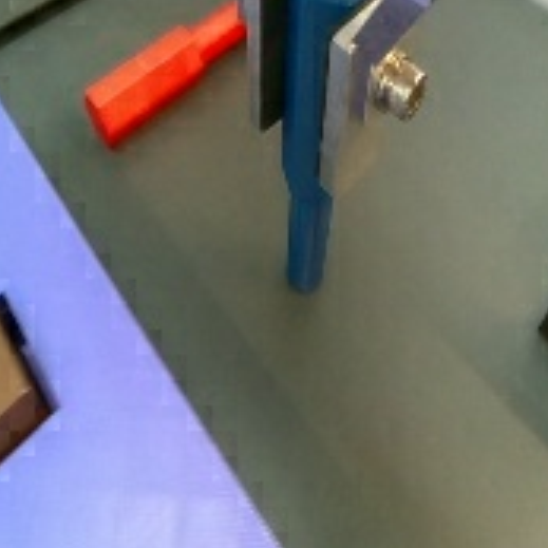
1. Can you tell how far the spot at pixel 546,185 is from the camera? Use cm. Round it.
22 centimetres
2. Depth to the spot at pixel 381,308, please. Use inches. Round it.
8 inches
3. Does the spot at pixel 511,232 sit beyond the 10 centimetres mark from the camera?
Yes
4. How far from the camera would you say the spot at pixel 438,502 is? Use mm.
161 millimetres
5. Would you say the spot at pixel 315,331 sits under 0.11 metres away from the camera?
No
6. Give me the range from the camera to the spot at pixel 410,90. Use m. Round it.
0.12 metres
